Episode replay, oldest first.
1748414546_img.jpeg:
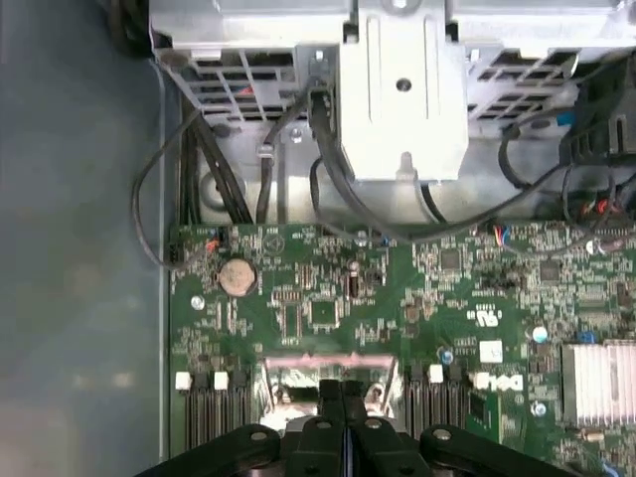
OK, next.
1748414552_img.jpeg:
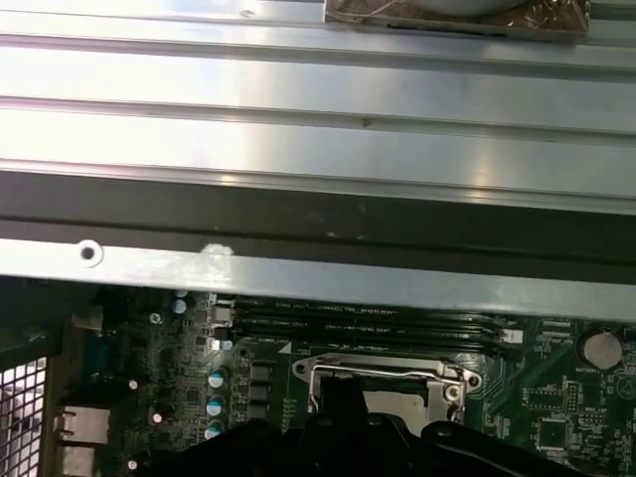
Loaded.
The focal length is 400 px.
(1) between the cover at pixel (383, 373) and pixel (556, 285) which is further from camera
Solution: The cover at pixel (383, 373) is farther.
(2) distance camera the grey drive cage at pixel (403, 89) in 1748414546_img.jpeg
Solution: The camera is 5.9 inches from the grey drive cage at pixel (403, 89) in 1748414546_img.jpeg.
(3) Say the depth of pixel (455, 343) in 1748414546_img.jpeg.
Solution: Roughly 8.9 inches from the viewpoint.
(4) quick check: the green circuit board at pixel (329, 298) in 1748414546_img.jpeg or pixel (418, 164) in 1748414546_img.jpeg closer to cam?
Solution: Pixel (418, 164) in 1748414546_img.jpeg is nearer.
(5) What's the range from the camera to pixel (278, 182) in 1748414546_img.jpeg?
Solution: Estimated at 9.6 inches.
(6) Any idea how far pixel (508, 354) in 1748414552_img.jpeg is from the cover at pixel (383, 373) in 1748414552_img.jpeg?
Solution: I'd say 2.7 inches.
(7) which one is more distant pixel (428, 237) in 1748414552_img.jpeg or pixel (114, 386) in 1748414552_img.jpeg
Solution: Pixel (114, 386) in 1748414552_img.jpeg is deeper.
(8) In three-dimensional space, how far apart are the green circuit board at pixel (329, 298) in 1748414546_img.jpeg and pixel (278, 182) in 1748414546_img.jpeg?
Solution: It's about 3.1 inches.
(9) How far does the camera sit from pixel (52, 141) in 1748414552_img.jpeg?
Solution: Approximately 9.8 inches.
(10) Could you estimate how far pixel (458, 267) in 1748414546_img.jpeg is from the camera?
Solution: Around 9.0 inches.
